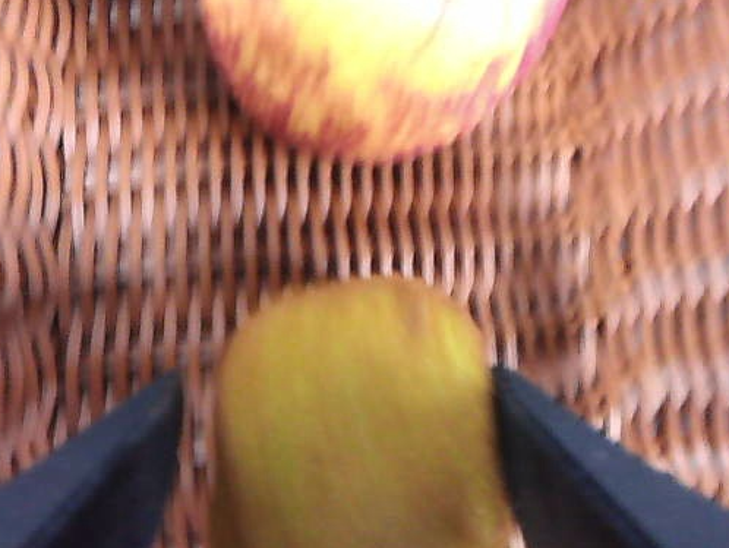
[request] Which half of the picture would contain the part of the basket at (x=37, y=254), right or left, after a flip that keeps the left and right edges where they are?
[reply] left
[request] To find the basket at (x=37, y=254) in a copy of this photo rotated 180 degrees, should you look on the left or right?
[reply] right
